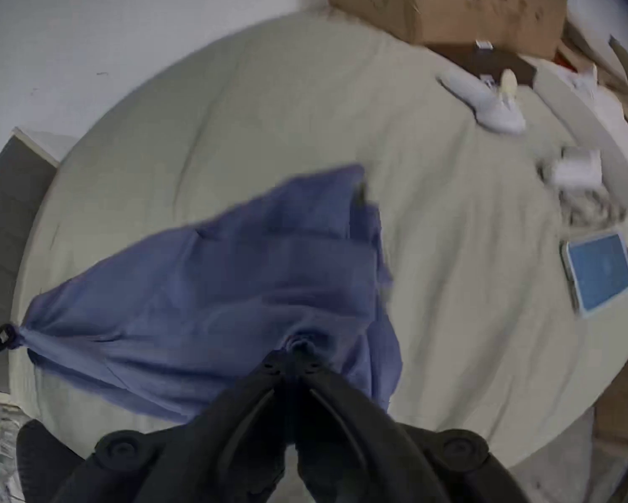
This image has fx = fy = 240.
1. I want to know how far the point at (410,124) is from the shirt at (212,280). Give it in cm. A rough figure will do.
27cm
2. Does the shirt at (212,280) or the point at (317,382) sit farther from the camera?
the shirt at (212,280)
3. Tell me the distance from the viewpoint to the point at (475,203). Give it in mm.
190mm
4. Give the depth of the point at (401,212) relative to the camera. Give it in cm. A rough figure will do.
20cm
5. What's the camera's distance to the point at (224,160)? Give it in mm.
269mm
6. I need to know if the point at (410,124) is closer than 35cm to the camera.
yes
